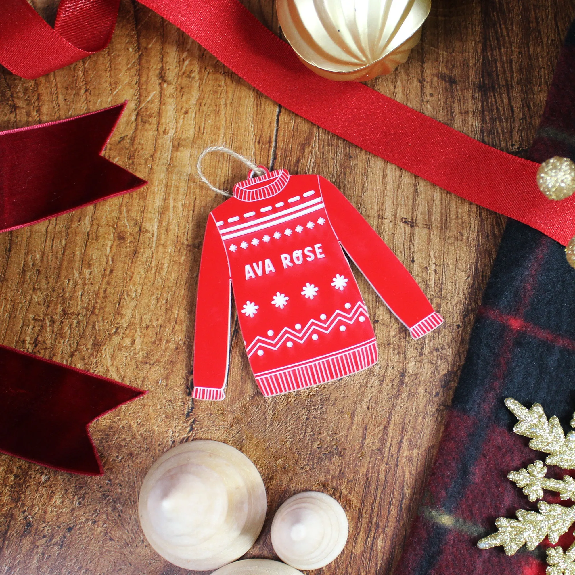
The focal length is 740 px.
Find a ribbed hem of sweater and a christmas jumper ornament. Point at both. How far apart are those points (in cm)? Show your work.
Ribbed hem of sweater: at (318, 370), depth ≈ 26.7 cm
Christmas jumper ornament: at (294, 287), depth ≈ 26.8 cm
Difference in the image plane ≈ 3.1 cm
Depth difference = 26.8 - 26.7 = 0.1 cm
Total distance = √(difference in the image plane² + depth difference²) = √(3.1² + 0.1²) = 3.1 cm
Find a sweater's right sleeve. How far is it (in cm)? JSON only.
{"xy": [212, 319], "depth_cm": 27.2}
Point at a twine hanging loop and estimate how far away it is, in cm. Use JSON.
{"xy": [233, 154], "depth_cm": 27.4}
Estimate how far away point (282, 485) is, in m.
0.27
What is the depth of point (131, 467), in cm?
27.6
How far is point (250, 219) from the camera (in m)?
0.27
